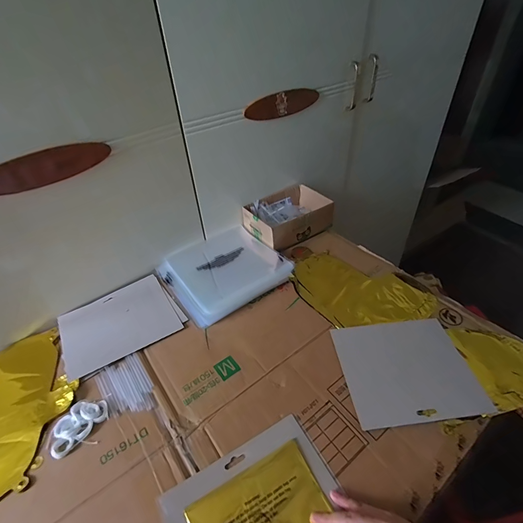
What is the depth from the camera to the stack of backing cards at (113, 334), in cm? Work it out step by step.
Opposite edges: (62, 351), (172, 300)
Actual span across the view ≈ 22.7 cm
Apparent span = sqrt((172 - 62)^2 + (351 - 300)^2) = 121 px
Focal length ≈ 320 px
Depth = focal length * actual span / apparent span = 320 * 22.7 / 121 = 60.0 cm
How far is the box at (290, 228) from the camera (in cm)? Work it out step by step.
Opposite edges: (250, 233), (330, 199)
Actual span across the view ≈ 21.4 cm
Apparent span = sqrt((330 - 250)^2 + (233 - 199)^2) = 87 px
Depth = focal length * actual span / apparent span = 320 * 21.4 / 87 = 78.7 cm
